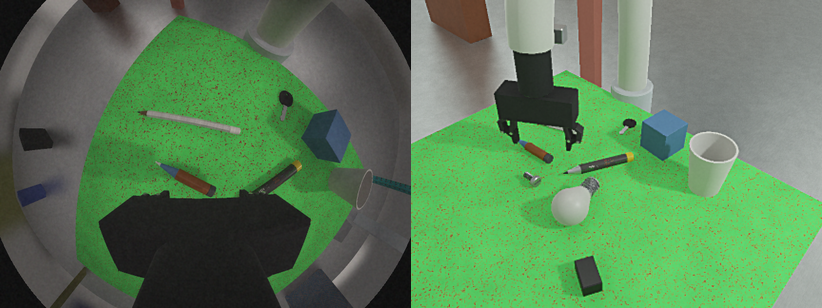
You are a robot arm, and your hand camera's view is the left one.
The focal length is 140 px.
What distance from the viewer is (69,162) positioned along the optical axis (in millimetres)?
936

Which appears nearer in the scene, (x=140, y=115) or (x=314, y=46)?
(x=140, y=115)

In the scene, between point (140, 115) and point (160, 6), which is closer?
point (140, 115)

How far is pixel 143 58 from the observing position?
171 millimetres

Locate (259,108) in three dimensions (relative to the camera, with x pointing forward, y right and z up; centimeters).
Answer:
(18.1, 7.8, 6.6)

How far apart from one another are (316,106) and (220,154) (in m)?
0.20

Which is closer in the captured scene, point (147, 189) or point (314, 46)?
point (147, 189)

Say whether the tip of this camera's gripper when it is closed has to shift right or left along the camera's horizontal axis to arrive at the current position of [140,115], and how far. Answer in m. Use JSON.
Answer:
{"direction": "left", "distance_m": 0.093}

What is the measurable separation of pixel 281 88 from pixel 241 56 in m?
0.08

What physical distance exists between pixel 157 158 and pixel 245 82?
6.61 inches

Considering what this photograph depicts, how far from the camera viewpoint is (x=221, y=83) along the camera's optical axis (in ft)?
0.58

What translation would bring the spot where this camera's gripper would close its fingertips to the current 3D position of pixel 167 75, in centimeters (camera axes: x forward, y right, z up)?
(1.8, -5.5, 16.4)

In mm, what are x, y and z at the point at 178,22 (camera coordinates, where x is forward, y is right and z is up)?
(163, -49, 237)

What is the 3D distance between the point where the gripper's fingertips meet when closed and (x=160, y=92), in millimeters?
153

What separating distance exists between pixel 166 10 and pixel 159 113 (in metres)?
1.56

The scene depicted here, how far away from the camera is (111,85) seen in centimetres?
87.6

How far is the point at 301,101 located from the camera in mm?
179

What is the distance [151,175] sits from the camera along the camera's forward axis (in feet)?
0.62

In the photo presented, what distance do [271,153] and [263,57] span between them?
0.16 m

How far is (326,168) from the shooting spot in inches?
7.52

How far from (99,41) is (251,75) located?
1.76 metres

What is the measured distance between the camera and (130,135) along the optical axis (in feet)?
0.60

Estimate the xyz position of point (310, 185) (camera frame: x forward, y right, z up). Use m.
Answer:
(0.193, 0.189, -0.056)

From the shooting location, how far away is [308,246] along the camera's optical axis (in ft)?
0.69
